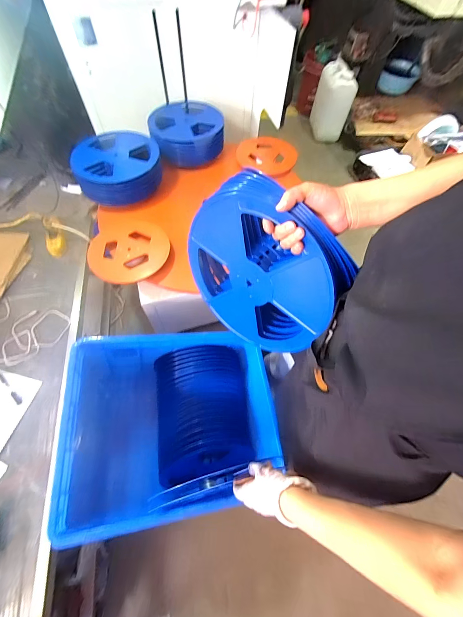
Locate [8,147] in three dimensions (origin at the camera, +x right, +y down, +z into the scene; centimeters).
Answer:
(-154.9, -111.4, 184.6)

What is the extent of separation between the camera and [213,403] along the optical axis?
0.912 metres

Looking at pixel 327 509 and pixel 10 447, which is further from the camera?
pixel 10 447

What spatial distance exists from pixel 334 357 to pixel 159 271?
2.214ft

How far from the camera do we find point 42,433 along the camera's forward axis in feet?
2.377

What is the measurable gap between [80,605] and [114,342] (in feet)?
2.650

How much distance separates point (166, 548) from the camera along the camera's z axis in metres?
1.021

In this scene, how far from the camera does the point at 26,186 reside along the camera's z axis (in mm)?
1869

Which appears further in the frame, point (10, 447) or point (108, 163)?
point (108, 163)

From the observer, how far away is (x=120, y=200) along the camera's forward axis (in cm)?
105.0

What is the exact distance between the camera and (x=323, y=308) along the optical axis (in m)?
0.438

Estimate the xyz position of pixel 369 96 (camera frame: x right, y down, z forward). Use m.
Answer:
(1.100, -1.689, 2.118)

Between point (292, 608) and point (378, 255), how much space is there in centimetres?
144.4

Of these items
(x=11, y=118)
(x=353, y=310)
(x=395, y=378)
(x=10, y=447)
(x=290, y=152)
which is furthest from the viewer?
(x=11, y=118)

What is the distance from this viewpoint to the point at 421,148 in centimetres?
180.5

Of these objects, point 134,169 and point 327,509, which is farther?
point 134,169

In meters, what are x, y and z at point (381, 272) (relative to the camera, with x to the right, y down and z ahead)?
(0.156, -0.037, 0.277)

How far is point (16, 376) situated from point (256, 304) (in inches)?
30.05

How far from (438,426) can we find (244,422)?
79.9 cm

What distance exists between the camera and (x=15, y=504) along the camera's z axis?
644 millimetres

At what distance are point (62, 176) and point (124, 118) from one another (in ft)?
2.607

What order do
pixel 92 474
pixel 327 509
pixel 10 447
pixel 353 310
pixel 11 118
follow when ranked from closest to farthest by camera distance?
1. pixel 353 310
2. pixel 327 509
3. pixel 10 447
4. pixel 92 474
5. pixel 11 118

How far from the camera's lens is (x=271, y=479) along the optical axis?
1.435ft
